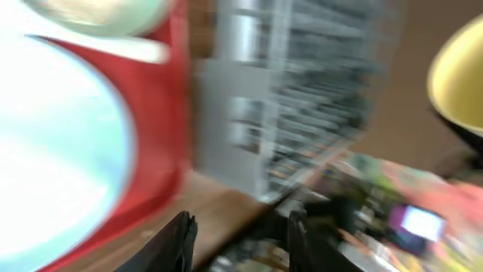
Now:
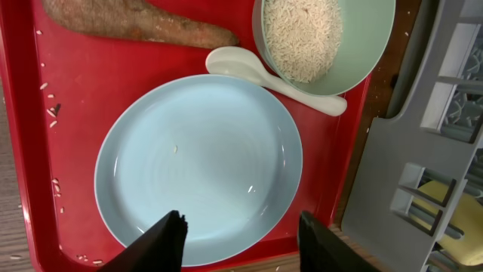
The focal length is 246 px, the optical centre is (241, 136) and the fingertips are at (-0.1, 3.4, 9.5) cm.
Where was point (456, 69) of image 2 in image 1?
[252, 2]
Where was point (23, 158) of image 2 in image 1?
out of view
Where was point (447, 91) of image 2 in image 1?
[248, 24]
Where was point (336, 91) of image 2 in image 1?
[127, 30]
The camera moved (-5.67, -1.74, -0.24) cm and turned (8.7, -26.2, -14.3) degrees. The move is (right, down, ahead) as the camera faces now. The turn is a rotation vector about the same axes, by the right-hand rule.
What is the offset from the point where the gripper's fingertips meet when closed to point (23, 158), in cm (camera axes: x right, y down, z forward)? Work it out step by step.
Same point in image 1: out of view, so can't triangulate
Depth by eye ≈ 16.8 cm
Right of the camera ≈ -15.2 cm
Down from the camera ≈ 1.5 cm
Offset = (right, down, depth) - fingertips = (-15.2, 1.5, 16.8) - (-0.1, 3.4, 9.5) = (-15.1, -1.9, 7.3) cm
Would closing now pinch that exact spot? no
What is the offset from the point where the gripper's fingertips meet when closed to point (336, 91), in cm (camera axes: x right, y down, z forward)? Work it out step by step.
Same point in image 1: (127, 30)
Lens distortion: small
Corrected for the turn = (127, 30) rotated by (-8.7, 26.2, 14.3) degrees = (270, 69)
Shift in x = 270 - 336 = -66 px
Pixels from centre = 270 - 241 = 29 px
Depth = (focal length · move right - pixels from centre · move ahead) / shift = (246 · (-5.67) - 29 · (-0.24)) / (-66) = (-1394.82 - (-6.96)) / (-66) = -1387.86 / (-66) = 21.0 cm
Right of the camera = (x - centre x) · depth / focal length = (336 - 241) · 21.0 / 246 = 8.1 cm
Down from the camera = (y - centre y) · depth / focal length = (91 - 136) · 21.0 / 246 = -3.8 cm
Offset = (right, down, depth) - fingertips = (8.1, -3.8, 21.0) - (-0.1, 3.4, 9.5) = (8.2, -7.2, 11.5) cm
Would closing now pinch that exact spot? no
